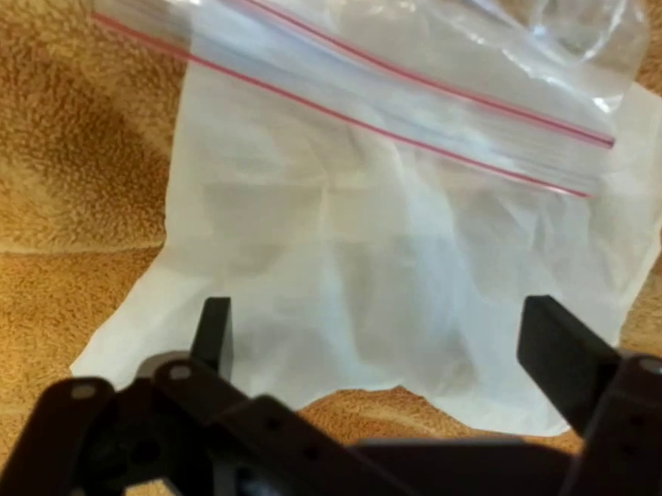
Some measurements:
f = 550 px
> How far does the camera sit from the paper seen at column 385, row 249?
1) 8.4 centimetres
2) 18.1 centimetres
3) 3.9 centimetres
4) 1.8 centimetres
2) 18.1 centimetres
> Need depth of the spot at column 645, row 410 from the camera.
1) 34.9 centimetres
2) 65.0 centimetres
3) 10.0 centimetres
4) 18.7 centimetres
3) 10.0 centimetres
> Find the distance between the paper seen at column 385, row 249 and the spot at column 645, row 410.
1) 43.4 centimetres
2) 94.3 centimetres
3) 9.2 centimetres
4) 20.0 centimetres
3) 9.2 centimetres
> Identify whichever of the spot at column 560, row 17 and the spot at column 107, row 15 lies farther from the camera.
1) the spot at column 560, row 17
2) the spot at column 107, row 15
1) the spot at column 560, row 17
